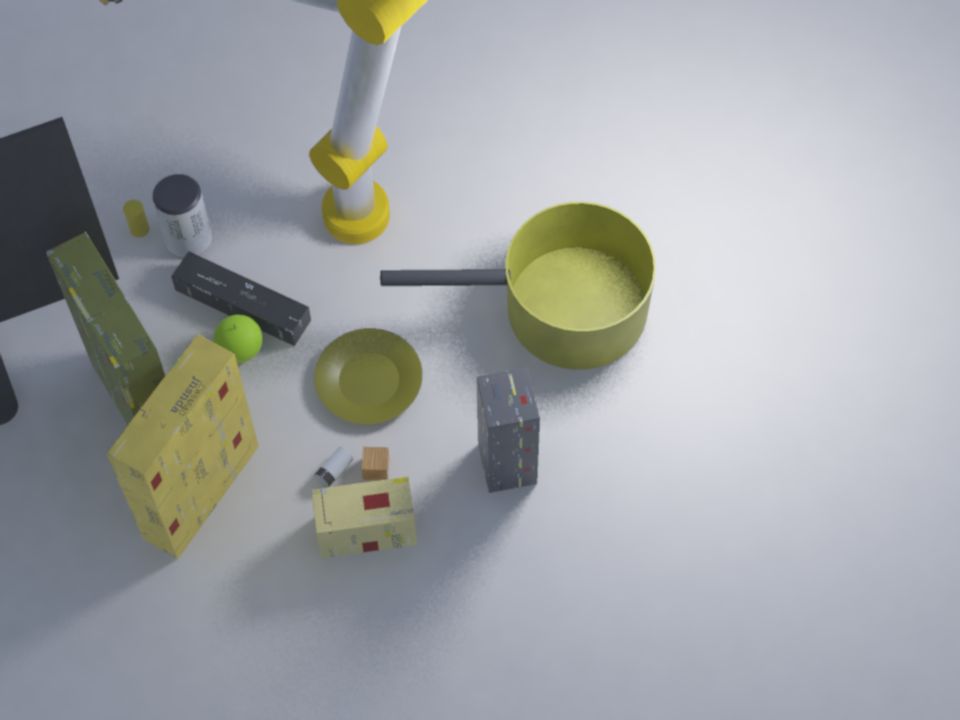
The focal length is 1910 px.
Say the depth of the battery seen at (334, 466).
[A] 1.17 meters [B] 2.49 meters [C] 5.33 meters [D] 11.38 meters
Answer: [B] 2.49 meters
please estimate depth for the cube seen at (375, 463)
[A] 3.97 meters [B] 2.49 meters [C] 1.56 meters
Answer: [B] 2.49 meters
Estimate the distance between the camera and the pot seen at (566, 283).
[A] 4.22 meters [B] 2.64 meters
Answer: [B] 2.64 meters
